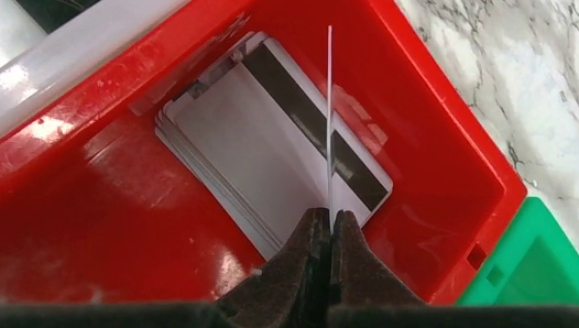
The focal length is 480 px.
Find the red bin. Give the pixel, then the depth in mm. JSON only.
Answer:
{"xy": [79, 211], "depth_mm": 181}

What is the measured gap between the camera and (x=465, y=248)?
15.4cm

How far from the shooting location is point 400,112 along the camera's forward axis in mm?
170

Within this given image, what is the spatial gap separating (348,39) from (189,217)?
0.093 m

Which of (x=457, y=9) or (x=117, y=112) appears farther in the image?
(x=457, y=9)

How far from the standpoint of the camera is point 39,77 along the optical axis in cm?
11.2

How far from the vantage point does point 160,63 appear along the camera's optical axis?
0.119 m

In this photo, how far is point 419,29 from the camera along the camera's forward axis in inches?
9.63

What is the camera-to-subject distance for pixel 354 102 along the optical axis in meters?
0.191

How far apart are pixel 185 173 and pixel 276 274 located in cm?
11.0

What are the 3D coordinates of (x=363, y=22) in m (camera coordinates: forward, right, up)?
(0.149, 0.024, 0.045)

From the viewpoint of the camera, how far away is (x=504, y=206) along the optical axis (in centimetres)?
15.8

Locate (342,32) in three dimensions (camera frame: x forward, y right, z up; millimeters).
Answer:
(162, 19, 45)

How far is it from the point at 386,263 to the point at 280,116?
73 mm

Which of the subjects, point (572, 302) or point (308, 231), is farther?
point (572, 302)

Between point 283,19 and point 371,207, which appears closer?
point 283,19

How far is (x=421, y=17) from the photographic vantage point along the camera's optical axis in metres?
0.245
